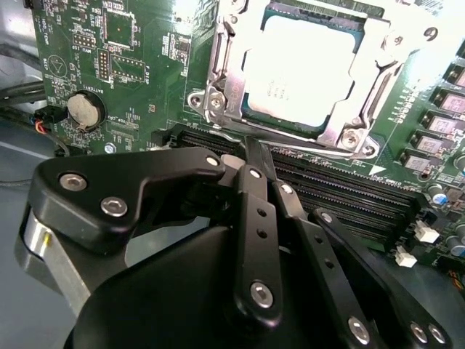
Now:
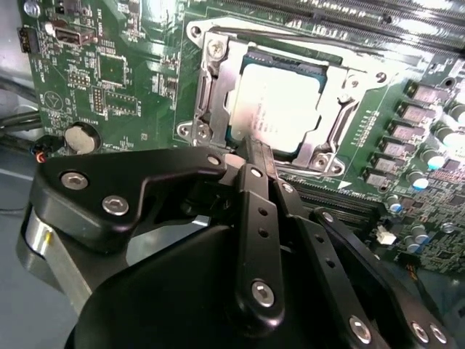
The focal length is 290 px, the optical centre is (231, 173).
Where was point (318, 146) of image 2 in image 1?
[349, 121]
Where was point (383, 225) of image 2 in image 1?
[423, 219]
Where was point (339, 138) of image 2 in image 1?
[375, 111]
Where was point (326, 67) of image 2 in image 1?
[364, 20]
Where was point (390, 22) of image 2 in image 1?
out of view
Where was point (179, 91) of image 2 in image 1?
[191, 53]
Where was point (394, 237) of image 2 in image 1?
[436, 234]
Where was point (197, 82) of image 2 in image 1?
[212, 42]
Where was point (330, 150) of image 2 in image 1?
[363, 126]
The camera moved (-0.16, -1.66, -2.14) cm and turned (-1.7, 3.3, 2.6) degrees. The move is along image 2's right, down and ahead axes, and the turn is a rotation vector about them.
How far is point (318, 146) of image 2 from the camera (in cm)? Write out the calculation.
Match in image 1: (349, 121)
Lens distortion: small
Without the rotation = (349, 121) rotated by (1.7, -3.3, -2.6) degrees = (328, 108)
Disparity in y = 108 - 146 = -38 px
Pixels from centre = 108 - 173 = -65 px
Depth = (focal length * move down - pixels from centre * move ahead) / disparity = (290 * (-1.66) - (-65) * (-2.14)) / (-38) = (-481.4 - 139.1) / (-38) = -620.5 / (-38) = 16.3 cm
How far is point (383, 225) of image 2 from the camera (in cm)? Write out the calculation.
Match in image 1: (423, 219)
Lens distortion: small
Without the rotation = (423, 219) rotated by (1.7, -3.3, -2.6) degrees = (401, 201)
Disparity in y = 201 - 225 = -24 px
Pixels from centre = 201 - 173 = 28 px
Depth = (focal length * move down - pixels from centre * move ahead) / disparity = (290 * (-1.66) - 28 * (-2.14)) / (-24) = (-481.4 - (-59.92)) / (-24) = -421.48 / (-24) = 17.6 cm
